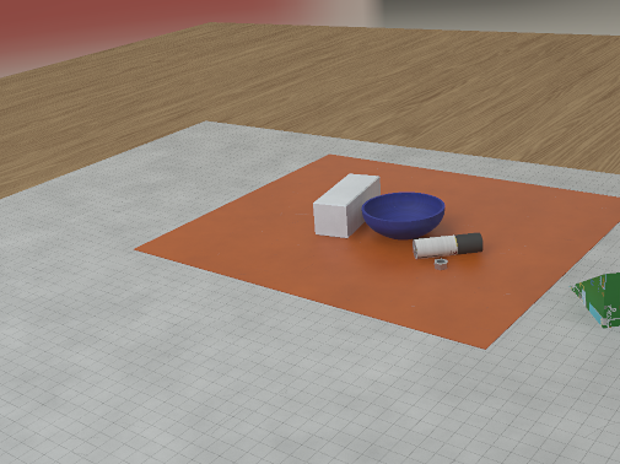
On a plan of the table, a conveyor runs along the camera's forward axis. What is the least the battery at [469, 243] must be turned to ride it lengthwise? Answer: Approximately 84°
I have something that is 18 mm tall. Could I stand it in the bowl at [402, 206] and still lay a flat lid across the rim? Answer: Yes
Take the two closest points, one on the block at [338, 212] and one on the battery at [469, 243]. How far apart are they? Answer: Approximately 85 mm
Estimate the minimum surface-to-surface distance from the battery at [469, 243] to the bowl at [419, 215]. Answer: Approximately 20 mm
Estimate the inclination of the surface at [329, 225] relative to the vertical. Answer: Approximately 0°
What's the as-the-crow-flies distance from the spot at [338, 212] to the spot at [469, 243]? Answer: Approximately 151 mm
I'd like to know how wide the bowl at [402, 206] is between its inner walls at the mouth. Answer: Approximately 87 mm
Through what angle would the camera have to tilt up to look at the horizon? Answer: Approximately 22°
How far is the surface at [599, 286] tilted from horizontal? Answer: Approximately 90°
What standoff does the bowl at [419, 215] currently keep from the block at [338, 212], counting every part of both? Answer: Approximately 7 mm
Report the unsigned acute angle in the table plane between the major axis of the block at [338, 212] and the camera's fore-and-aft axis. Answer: Approximately 27°
